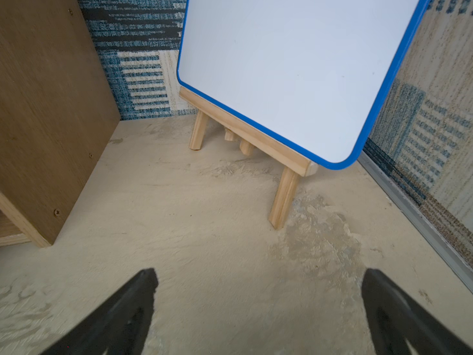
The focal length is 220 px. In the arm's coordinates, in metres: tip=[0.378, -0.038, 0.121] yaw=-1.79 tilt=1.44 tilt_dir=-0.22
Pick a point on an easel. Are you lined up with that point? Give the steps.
Easel: pixel (289, 60)
Where the gripper would land if it went straight down: below the picture
Offset right in the picture ≈ 0.026 m
Offset up in the picture ≈ 0.171 m
Picture right, in the arm's axes = (cos(yaw), sin(yaw)) = (cos(-1.79), sin(-1.79)) = (-0.217, -0.976)
Picture up, in the arm's axes = (-sin(yaw), cos(yaw)) = (0.976, -0.217)
Move = offset right × picture right + offset up × picture up = 0.026 × (-0.217, -0.976) + 0.171 × (0.976, -0.217) = (0.161, -0.062) m
Target = tip + move = (0.378, -0.038) + (0.161, -0.062) = (0.539, -0.100) m
Distance to move = √(0.161² + (-0.062)²) = 0.173 m
Lined up (within 0.02 m)? 0.173 ≥ 0.02, so no
